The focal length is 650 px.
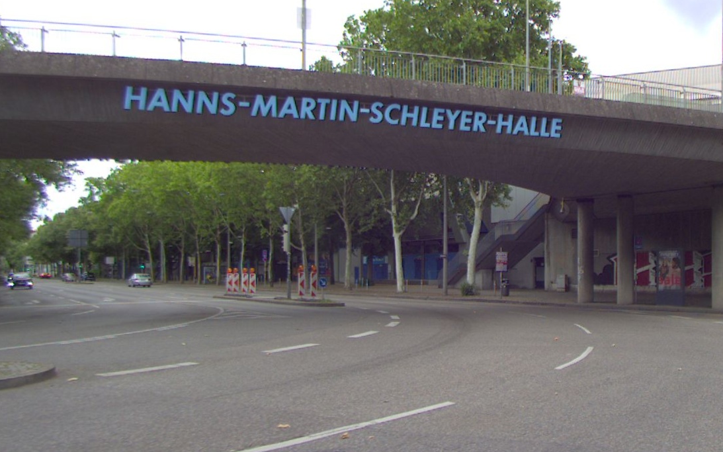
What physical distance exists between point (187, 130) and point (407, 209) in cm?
2889

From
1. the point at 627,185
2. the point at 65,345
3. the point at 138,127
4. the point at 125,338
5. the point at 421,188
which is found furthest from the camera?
the point at 421,188

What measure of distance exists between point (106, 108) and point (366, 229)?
145 ft

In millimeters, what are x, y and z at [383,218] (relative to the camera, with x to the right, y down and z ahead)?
(1807, -526, 51212)

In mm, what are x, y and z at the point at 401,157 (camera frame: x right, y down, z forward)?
(1539, -2467, 24658)

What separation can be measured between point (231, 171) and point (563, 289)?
30.2 metres

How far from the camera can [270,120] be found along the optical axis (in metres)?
19.3

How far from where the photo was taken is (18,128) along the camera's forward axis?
1987 cm

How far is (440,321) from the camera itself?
17057 millimetres

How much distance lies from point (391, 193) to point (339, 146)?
26377 millimetres

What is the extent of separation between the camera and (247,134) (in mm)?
20912

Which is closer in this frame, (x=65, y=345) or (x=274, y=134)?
(x=65, y=345)

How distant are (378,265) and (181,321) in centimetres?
5813

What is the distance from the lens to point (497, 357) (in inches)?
402

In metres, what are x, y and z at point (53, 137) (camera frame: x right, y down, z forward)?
(-9.08, -2.48, 21.33)

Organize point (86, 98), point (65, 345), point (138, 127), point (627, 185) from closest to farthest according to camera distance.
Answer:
point (65, 345) < point (86, 98) < point (138, 127) < point (627, 185)

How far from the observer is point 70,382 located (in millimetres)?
8264

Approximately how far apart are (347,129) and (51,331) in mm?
9307

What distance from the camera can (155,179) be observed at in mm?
76650

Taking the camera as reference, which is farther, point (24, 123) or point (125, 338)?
point (24, 123)

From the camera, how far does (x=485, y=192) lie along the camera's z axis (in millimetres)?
43512

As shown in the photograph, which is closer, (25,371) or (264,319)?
(25,371)

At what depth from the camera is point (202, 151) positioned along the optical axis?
78.8ft
